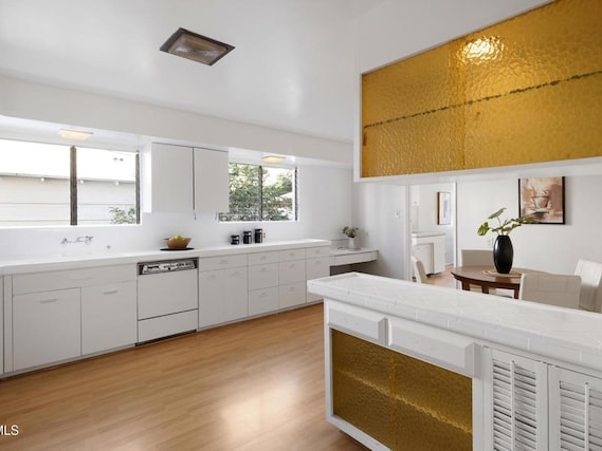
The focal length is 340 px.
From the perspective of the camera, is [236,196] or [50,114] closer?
[50,114]

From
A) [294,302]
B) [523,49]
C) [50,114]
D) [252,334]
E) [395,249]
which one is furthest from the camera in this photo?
[395,249]

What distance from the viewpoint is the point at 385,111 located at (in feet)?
6.66

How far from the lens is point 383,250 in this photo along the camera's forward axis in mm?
6260

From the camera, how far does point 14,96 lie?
3084mm

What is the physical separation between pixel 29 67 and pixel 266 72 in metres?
1.93

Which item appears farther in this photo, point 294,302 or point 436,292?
point 294,302

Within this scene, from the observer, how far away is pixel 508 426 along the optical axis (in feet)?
4.20

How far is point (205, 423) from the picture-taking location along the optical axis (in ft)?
7.59

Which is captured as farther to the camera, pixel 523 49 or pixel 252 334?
pixel 252 334

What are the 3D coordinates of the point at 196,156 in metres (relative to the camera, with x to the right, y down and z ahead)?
(-1.35, -0.89, 4.39)

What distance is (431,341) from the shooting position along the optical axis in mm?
1525

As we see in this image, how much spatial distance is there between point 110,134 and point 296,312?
10.9 feet

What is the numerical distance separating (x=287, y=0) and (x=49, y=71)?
7.52 feet

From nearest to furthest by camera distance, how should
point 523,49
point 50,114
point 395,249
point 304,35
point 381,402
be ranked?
point 523,49 → point 381,402 → point 304,35 → point 50,114 → point 395,249

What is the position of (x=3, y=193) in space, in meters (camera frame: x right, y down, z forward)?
(-3.11, -0.33, 3.63)

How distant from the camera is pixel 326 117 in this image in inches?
171

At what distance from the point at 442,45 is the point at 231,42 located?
143cm

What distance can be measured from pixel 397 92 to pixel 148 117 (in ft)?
9.67

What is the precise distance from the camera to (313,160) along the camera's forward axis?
17.9ft

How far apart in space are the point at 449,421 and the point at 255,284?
3.40 meters

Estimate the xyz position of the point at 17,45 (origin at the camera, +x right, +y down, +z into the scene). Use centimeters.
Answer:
(-203, -129, 248)

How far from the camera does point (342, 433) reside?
2.16m
